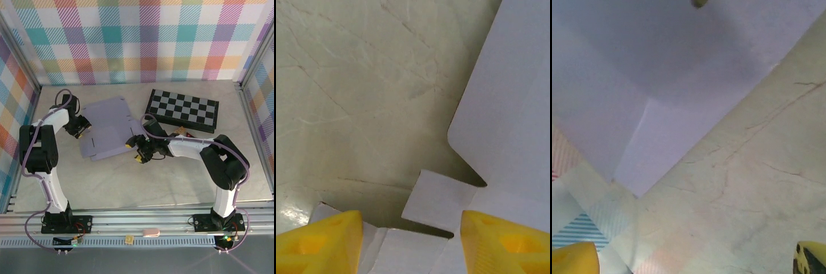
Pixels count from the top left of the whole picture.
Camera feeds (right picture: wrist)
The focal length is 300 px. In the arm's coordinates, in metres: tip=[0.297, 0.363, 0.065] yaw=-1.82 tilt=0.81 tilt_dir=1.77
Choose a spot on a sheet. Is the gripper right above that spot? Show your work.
Sheet: pixel (679, 44)
Spot straight below the gripper: (782, 166)
Offset right in the picture ≈ -0.053 m
Offset up in the picture ≈ 0.035 m
Picture right, in the arm's axes = (cos(yaw), sin(yaw)) = (cos(-1.82), sin(-1.82)) = (-0.247, -0.969)
Picture up, in the arm's axes = (-sin(yaw), cos(yaw)) = (0.969, -0.247)
Move = offset right × picture right + offset up × picture up = -0.053 × (-0.247, -0.969) + 0.035 × (0.969, -0.247) = (0.047, 0.043) m
Goal = tip + move = (0.297, 0.363) + (0.047, 0.043) = (0.344, 0.406) m
Length of the move = √(0.047² + 0.043²) = 0.064 m
Lined up (within 0.02 m)? 0.064 ≥ 0.02, so no
